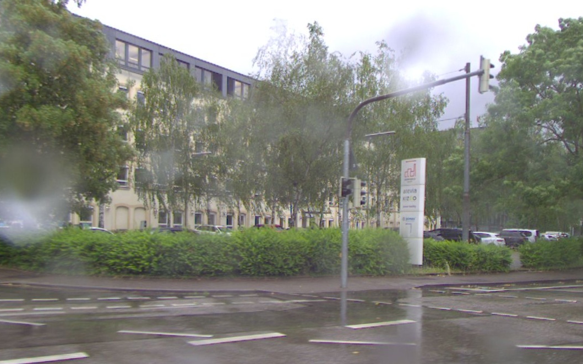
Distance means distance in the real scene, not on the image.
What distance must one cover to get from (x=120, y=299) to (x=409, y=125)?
21620 millimetres

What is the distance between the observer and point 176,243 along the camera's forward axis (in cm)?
1584

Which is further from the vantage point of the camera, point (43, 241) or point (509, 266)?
point (509, 266)

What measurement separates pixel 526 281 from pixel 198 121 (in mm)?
26307

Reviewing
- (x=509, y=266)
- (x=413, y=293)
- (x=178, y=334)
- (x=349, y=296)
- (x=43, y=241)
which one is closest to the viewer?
(x=178, y=334)

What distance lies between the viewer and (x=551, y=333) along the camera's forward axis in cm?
821

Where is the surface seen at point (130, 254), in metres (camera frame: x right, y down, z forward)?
(-4.77, 2.08, 15.78)

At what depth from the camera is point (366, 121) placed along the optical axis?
31981 mm

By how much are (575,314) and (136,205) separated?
1865 inches

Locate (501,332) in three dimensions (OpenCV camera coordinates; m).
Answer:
(3.25, 2.24, 8.31)

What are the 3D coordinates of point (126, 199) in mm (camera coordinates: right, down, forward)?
(-15897, 1609, 51824)

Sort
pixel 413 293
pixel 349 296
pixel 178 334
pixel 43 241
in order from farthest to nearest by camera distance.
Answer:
pixel 413 293, pixel 349 296, pixel 43 241, pixel 178 334

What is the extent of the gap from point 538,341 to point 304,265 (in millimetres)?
10282

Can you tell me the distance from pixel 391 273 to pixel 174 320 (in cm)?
752

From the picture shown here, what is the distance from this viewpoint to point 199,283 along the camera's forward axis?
46.8 ft

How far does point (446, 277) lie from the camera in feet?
58.0

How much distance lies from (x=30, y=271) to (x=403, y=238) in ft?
42.3

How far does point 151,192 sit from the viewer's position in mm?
43562

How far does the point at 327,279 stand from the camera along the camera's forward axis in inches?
651

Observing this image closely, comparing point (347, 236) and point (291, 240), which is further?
point (347, 236)

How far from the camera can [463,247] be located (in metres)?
21.4

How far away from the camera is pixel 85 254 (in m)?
15.9

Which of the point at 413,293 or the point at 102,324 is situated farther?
the point at 413,293
